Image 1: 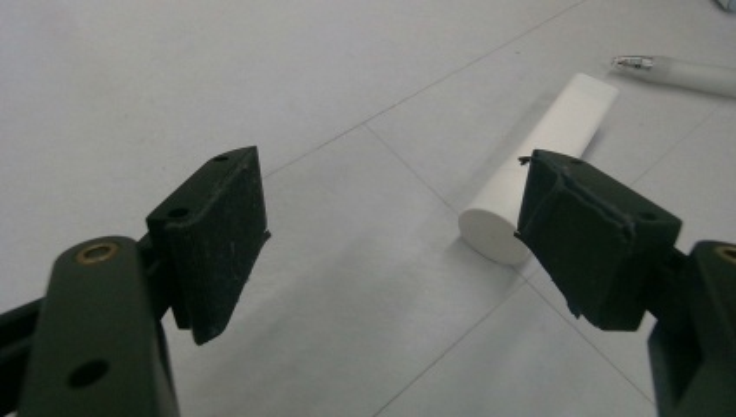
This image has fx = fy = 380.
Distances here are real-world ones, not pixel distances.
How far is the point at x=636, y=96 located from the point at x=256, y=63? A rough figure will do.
19 cm
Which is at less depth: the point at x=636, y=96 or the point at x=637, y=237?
the point at x=637, y=237
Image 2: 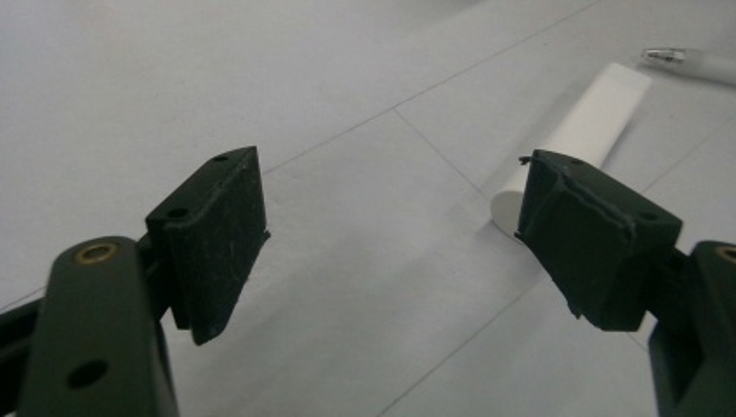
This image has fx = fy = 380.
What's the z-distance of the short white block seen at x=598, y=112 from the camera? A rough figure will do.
14 cm
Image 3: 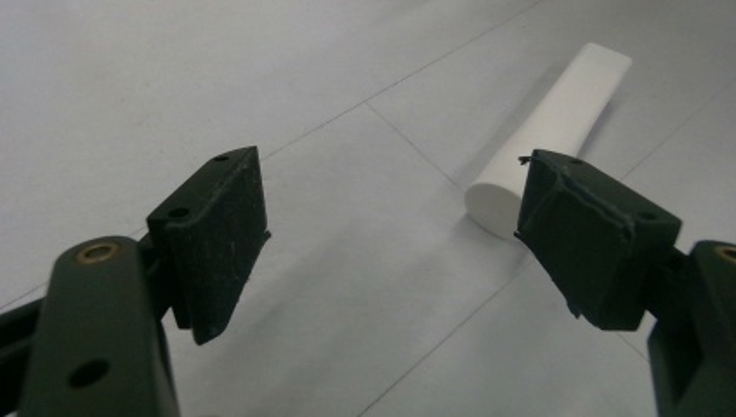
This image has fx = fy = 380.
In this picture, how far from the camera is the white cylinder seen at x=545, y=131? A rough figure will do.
13 cm
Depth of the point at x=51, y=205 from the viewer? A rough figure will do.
14 cm
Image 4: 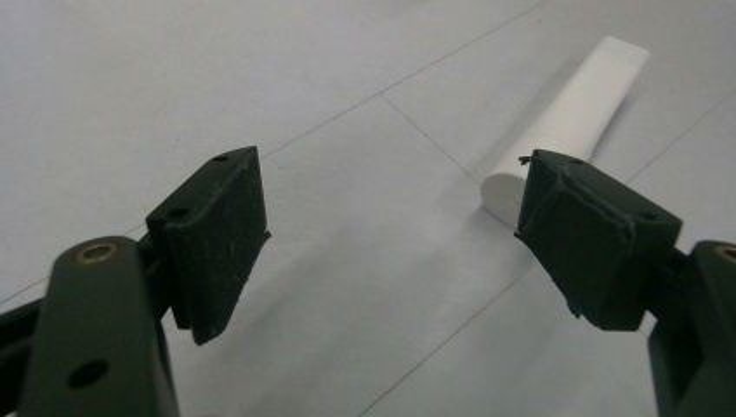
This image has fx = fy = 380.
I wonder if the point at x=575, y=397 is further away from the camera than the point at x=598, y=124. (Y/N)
N
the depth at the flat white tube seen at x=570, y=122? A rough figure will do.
13 cm
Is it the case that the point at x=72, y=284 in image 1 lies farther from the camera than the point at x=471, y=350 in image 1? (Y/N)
N
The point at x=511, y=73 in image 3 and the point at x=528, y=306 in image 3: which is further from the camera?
the point at x=511, y=73 in image 3
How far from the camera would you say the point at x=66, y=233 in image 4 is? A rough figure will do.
13 cm
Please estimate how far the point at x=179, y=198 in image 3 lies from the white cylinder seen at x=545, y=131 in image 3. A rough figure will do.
11 cm
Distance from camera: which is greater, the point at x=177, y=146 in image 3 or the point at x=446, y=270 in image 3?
the point at x=177, y=146 in image 3
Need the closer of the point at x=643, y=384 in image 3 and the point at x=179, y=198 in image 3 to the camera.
the point at x=179, y=198 in image 3
